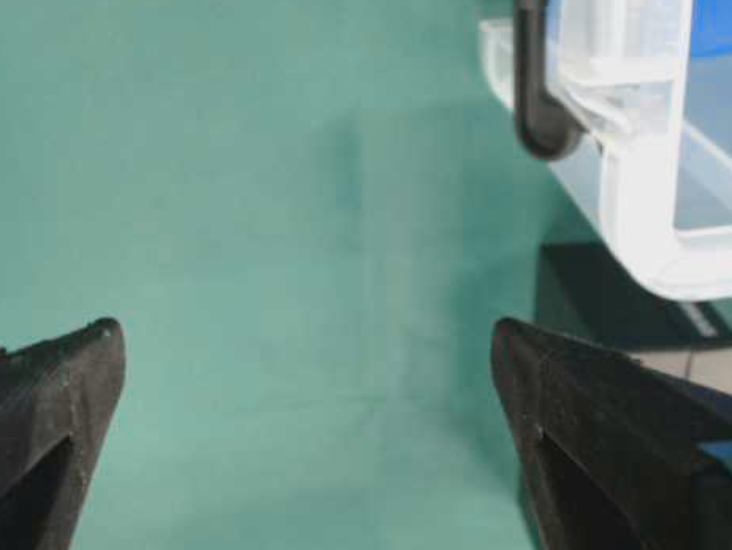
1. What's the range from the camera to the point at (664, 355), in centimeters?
Approximately 36.3 cm.
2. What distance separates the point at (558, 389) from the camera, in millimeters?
Somewhere near 131 mm.
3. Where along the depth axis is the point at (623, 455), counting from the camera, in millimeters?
Looks like 110 mm.
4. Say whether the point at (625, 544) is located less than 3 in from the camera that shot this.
No
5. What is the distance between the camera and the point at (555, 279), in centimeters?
Roughly 41.6 cm.
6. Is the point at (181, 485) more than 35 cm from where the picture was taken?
Yes
